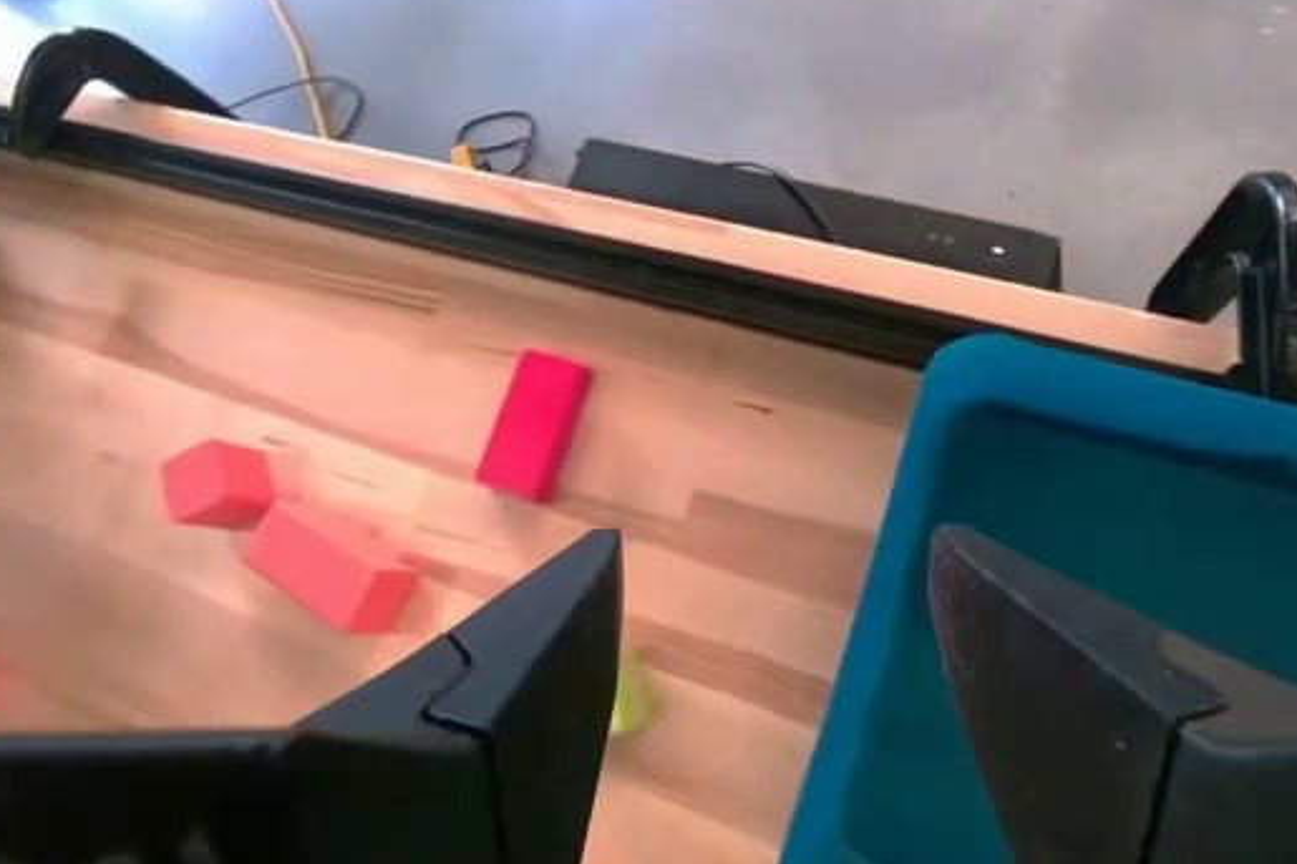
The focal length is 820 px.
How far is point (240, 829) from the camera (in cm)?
3.7
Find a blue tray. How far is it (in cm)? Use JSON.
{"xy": [1283, 527], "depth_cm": 27.9}
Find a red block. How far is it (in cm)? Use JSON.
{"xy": [527, 447], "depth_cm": 33.7}
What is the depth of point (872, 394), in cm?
32.7
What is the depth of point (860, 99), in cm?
132.6
